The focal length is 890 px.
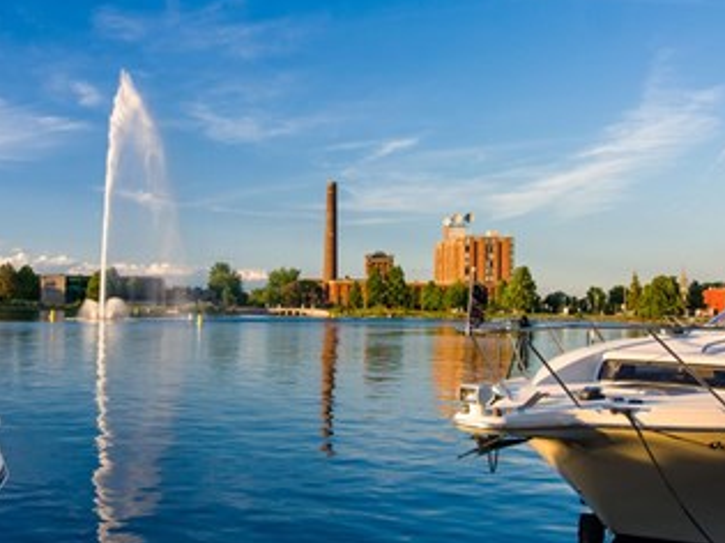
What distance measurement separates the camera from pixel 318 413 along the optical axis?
24.0 meters

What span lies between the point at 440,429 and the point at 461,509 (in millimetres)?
7862

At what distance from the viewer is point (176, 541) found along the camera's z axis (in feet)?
37.2

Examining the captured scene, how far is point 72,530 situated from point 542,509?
7.18 meters

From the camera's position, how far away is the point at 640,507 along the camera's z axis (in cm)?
1134

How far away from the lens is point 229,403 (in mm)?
25406

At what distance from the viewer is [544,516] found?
1393 centimetres

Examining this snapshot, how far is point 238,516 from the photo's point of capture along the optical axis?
12709 millimetres

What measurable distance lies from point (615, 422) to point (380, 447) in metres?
9.18

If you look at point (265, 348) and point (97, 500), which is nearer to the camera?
point (97, 500)

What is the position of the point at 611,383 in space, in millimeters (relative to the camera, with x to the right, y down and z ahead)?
(3055, 1392, 11669)

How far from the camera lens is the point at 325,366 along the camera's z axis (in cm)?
4008

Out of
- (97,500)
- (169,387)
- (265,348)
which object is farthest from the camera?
(265,348)

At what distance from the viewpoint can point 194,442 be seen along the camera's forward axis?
18.6 meters

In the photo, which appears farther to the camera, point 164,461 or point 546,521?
point 164,461

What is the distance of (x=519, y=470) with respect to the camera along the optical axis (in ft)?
56.3

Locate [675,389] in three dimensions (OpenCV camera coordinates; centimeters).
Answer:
(369, 141, 1128)

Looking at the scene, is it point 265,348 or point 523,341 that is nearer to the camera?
point 523,341

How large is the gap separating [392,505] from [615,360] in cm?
405

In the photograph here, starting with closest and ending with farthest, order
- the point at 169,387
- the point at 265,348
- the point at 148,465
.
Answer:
the point at 148,465 < the point at 169,387 < the point at 265,348

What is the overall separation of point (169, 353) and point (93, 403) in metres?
23.0

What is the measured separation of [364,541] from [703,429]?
4360 millimetres

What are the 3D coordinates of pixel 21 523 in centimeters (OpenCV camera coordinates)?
(-469, 350, 1176)
